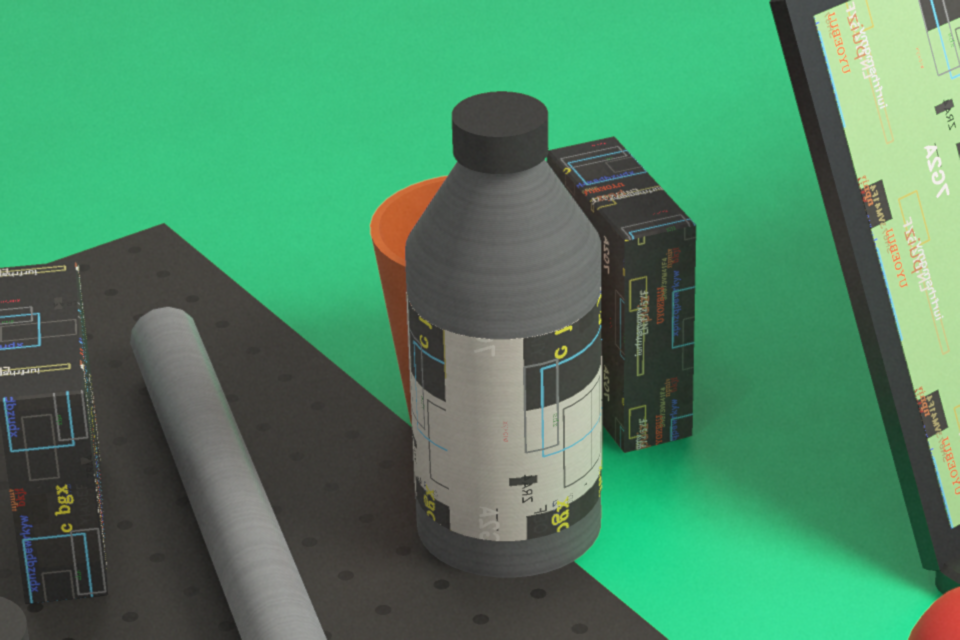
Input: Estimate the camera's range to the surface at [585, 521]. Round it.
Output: Around 0.95 m
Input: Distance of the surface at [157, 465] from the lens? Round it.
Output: Around 1.01 m
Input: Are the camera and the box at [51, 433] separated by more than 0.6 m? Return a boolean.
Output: True
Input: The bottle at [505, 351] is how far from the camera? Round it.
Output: Around 0.90 m
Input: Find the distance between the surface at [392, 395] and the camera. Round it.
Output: Around 1.04 m
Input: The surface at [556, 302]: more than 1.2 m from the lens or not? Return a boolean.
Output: False
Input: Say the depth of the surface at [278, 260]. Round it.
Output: Around 1.13 m
